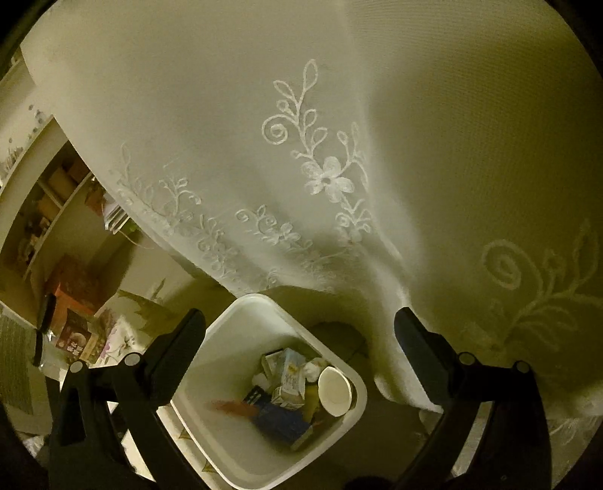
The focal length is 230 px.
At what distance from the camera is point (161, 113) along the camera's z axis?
0.114m

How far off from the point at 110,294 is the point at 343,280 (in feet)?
3.810

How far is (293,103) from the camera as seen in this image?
0.114 m

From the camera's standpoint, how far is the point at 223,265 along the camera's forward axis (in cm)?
25.7

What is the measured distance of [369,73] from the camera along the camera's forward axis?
0.272 feet

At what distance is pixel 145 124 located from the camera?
0.116m

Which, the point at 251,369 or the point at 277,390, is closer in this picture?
the point at 277,390

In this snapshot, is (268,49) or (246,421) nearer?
(268,49)

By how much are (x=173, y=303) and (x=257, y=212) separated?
2.198 feet

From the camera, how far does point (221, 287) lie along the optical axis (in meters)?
0.660

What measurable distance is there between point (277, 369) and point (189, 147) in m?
0.397

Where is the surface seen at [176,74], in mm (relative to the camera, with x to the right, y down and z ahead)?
(-76, -104, 97)

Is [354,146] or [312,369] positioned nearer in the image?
[354,146]

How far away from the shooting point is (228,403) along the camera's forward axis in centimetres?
35.0

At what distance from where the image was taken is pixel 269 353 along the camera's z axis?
420mm

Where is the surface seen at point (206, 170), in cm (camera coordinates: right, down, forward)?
(-7.2, -5.7, 15.9)

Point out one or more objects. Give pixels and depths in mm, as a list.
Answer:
- white bin [241,328]: 336 mm
- blue box [282,420]: 320 mm
- paper cup [335,390]: 322 mm

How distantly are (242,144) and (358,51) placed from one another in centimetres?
9.8
